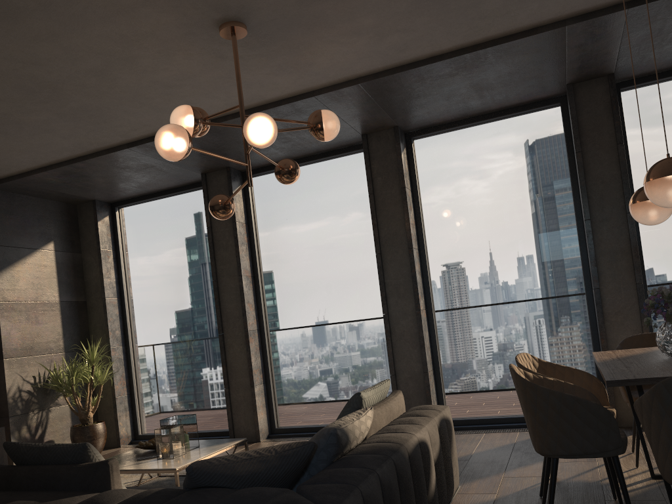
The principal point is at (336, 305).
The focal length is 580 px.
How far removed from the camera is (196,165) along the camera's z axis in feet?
20.1

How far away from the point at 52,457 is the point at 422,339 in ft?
12.0

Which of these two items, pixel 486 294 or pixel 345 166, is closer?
pixel 486 294

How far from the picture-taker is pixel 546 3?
3.75 m

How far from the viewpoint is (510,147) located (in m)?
5.53

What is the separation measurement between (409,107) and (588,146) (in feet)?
5.24

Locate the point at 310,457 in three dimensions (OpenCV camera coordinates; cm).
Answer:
(-10, 63, 240)

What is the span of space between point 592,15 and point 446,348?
122 inches

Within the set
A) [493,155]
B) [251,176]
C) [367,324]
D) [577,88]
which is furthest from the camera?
[367,324]

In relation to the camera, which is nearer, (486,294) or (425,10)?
(425,10)

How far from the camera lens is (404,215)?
18.4ft

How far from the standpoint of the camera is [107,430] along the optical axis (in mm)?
7036

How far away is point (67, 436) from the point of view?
261 inches

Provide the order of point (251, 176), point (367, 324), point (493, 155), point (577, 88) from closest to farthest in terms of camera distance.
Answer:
point (251, 176) < point (577, 88) < point (493, 155) < point (367, 324)

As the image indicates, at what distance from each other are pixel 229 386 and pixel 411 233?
2.61m

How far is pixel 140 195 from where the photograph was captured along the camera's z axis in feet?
23.3

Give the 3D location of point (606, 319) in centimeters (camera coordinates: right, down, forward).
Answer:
(233, 12, 499)

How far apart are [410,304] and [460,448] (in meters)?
1.47

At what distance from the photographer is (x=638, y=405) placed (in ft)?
7.48

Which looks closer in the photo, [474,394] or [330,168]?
[474,394]

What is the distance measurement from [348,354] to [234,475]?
4016mm

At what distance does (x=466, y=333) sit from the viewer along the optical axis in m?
5.70

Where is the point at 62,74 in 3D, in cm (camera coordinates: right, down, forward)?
(-186, -157, 394)
